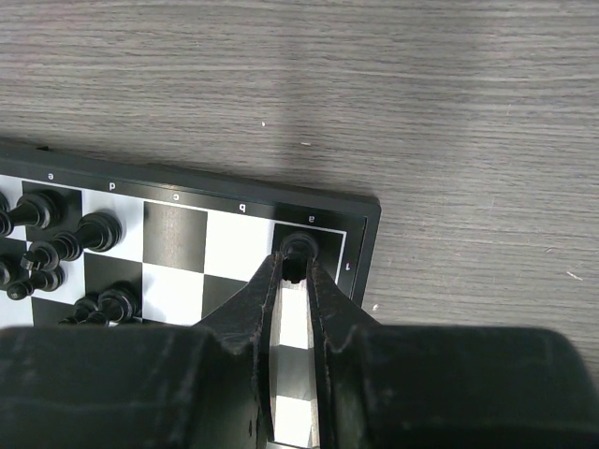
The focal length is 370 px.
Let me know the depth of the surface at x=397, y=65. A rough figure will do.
16 centimetres
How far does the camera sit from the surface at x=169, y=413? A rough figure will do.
3 centimetres
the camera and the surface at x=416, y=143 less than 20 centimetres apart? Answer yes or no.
yes
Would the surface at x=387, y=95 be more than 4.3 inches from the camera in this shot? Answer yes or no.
yes
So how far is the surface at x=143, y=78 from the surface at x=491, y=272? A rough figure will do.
19 centimetres
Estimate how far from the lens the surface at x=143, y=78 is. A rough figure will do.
17 centimetres
